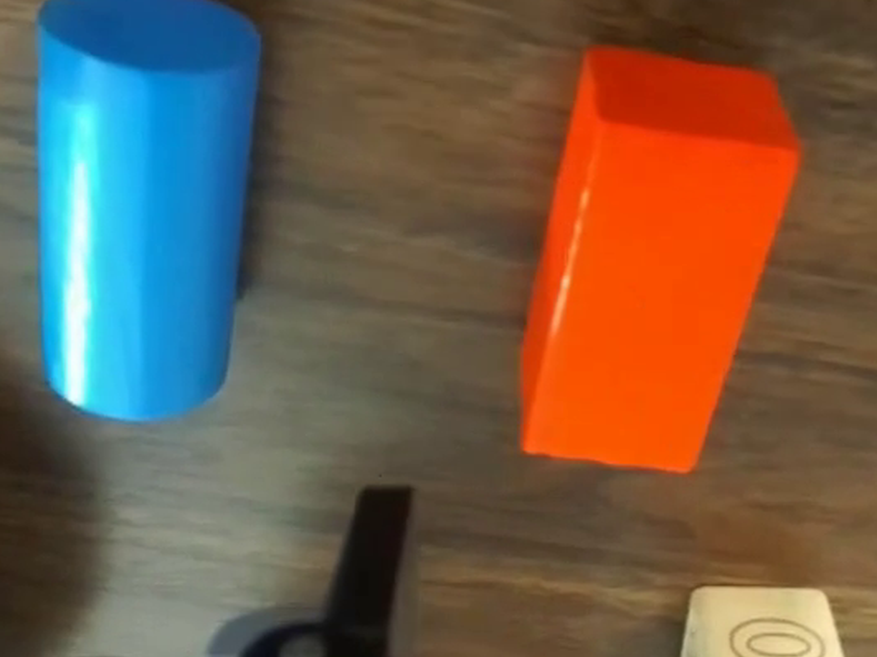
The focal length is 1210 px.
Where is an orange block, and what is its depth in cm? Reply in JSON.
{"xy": [679, 165], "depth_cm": 16.3}
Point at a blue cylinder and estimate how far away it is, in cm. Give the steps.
Location: (151, 55)
Edge pixels: (40, 202), (243, 202)
Apparent size = 243 - 40 = 203 px
Actual size ≈ 2.8 cm
Depth = focal length * actual size / apparent size = 1210 * 2.8 / 203 = 16.7 cm
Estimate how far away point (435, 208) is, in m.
0.203
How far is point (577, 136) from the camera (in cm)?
17.6
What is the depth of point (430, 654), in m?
0.270
